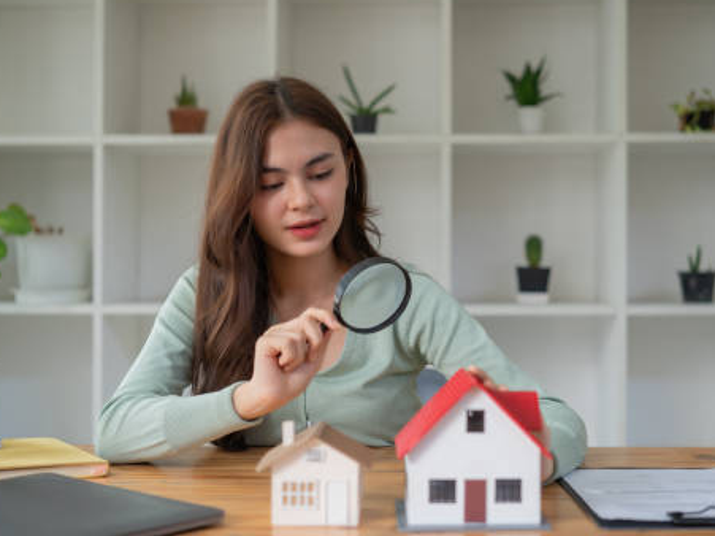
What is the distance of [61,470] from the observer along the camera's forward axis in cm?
119

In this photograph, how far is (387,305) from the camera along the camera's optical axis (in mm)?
1043

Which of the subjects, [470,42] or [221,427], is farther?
[470,42]

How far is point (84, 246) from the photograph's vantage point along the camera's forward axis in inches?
106

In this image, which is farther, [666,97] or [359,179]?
[666,97]

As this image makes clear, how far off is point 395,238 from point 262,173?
142 cm

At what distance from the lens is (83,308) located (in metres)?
2.53

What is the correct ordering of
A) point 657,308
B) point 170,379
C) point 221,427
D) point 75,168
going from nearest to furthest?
point 221,427 → point 170,379 → point 657,308 → point 75,168

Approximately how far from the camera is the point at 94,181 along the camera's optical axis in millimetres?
2677

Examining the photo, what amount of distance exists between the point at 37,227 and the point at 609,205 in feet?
5.95

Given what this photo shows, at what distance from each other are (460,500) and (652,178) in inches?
84.5

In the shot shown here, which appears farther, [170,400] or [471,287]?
[471,287]

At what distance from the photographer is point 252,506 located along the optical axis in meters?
1.02

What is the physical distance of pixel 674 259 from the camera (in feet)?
9.19

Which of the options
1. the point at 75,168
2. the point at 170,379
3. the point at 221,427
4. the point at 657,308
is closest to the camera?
the point at 221,427

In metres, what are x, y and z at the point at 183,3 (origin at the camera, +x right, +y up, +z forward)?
(-0.57, 0.86, 2.83)

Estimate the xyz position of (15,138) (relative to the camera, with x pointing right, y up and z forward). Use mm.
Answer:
(-996, 377, 2544)

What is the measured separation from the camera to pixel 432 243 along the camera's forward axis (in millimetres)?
2848

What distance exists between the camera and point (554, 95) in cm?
263

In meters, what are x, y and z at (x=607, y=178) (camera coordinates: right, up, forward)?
(0.76, 0.27, 2.59)

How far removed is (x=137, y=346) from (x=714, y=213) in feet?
6.36

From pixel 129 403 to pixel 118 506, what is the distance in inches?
15.1

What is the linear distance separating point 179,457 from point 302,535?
0.46 metres
